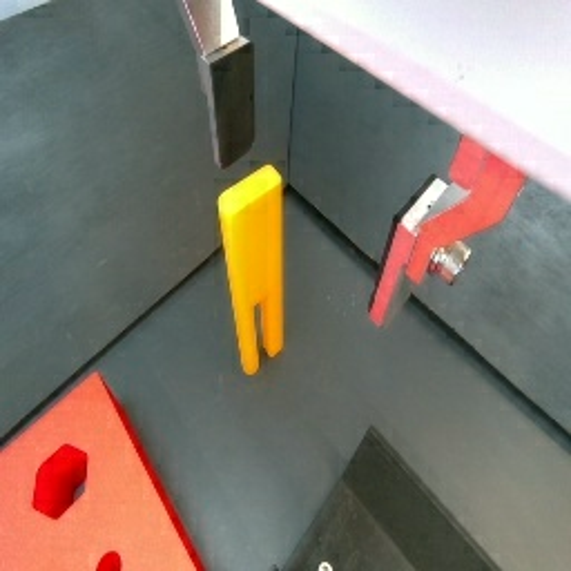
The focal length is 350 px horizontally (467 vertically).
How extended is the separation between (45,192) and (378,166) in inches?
12.13

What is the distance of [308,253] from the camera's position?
379 mm

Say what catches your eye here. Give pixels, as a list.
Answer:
- red board (85, 485)

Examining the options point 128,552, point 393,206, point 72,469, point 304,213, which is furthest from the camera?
point 304,213

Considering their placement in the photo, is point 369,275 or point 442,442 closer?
point 442,442

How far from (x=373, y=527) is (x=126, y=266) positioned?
268mm

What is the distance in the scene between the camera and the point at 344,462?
0.28 meters

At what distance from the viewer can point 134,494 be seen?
0.22m

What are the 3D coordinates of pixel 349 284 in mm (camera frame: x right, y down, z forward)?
(72, -3, 360)

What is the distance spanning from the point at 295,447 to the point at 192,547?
94 mm

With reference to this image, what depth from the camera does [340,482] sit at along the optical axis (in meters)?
0.27

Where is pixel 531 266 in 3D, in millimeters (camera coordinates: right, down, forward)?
(213, -13, 290)

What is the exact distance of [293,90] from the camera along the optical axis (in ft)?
1.36

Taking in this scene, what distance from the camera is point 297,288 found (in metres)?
0.36

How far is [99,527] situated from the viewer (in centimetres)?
21.4

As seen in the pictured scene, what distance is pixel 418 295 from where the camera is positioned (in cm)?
33.7

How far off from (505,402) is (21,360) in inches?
16.22

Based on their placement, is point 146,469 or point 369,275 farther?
point 369,275
